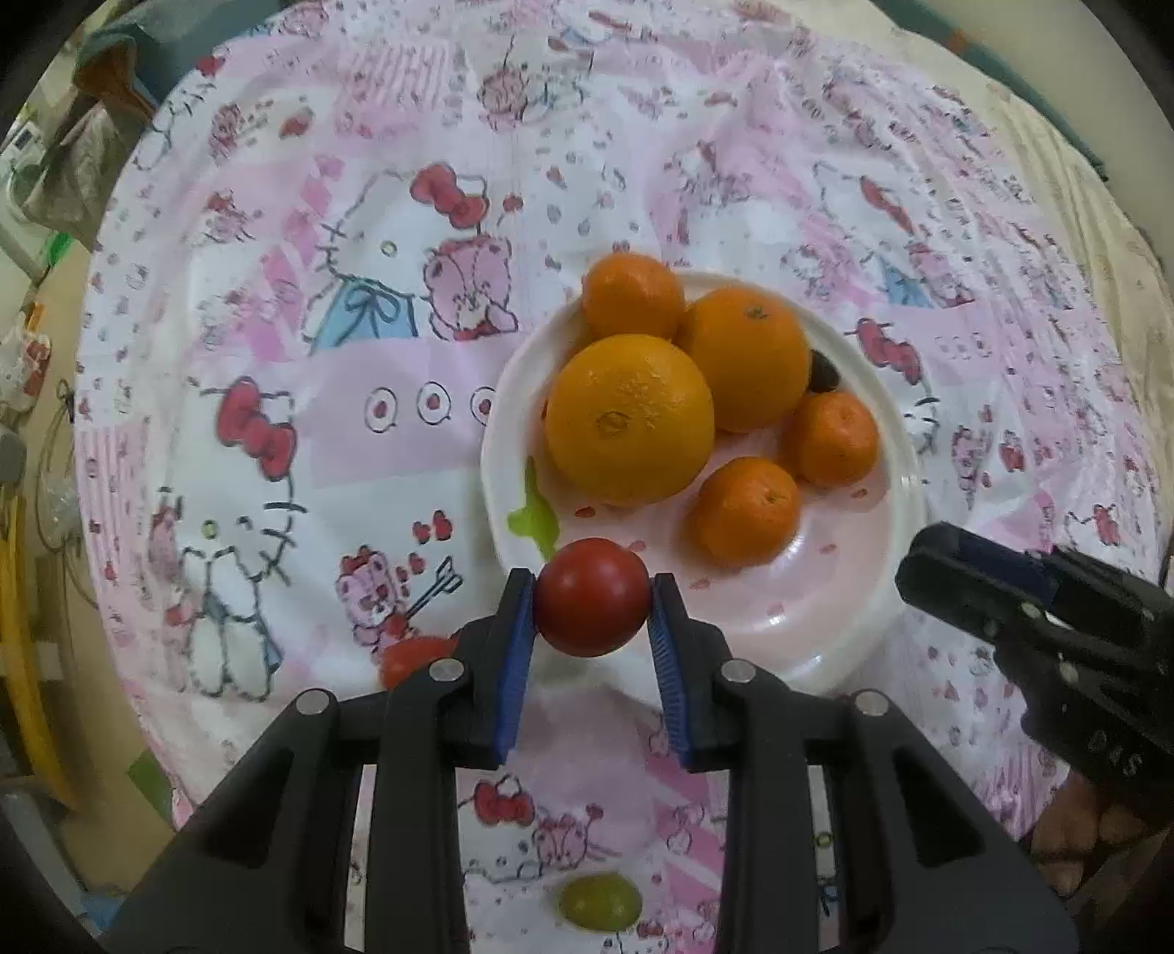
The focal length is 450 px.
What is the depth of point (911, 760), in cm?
4.8
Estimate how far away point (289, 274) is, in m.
0.17
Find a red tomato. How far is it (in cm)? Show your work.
Position in the image: (592, 606)
Opposite edges: (540, 573), (643, 625)
Apparent span = √((643 - 540)² + (625 - 573)²) = 115 px
Physical span ≈ 3.0 cm
Distance = focal length × physical span / apparent span = 450 × 3.0 / 115 = 11.7 cm
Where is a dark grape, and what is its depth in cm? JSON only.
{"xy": [824, 373], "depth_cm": 18.8}
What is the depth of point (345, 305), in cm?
17.7
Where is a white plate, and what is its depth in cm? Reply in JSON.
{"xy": [898, 469], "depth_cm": 18.3}
